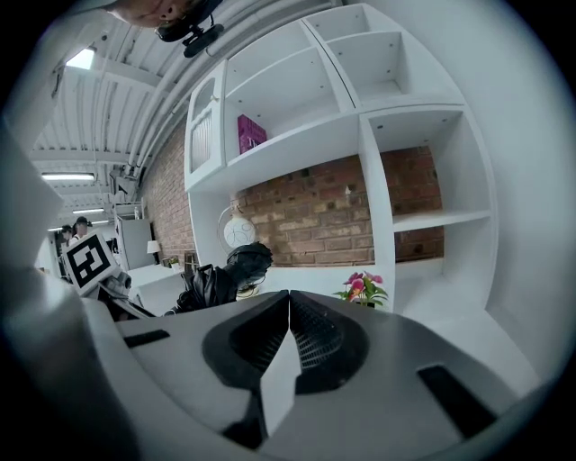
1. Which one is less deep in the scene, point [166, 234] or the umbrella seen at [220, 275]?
the umbrella seen at [220, 275]
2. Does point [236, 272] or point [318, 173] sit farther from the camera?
point [318, 173]
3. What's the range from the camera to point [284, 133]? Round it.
12 inches
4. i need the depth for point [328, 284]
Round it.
20 inches
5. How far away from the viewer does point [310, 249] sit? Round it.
26 inches
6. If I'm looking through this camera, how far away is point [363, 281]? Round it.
11 inches
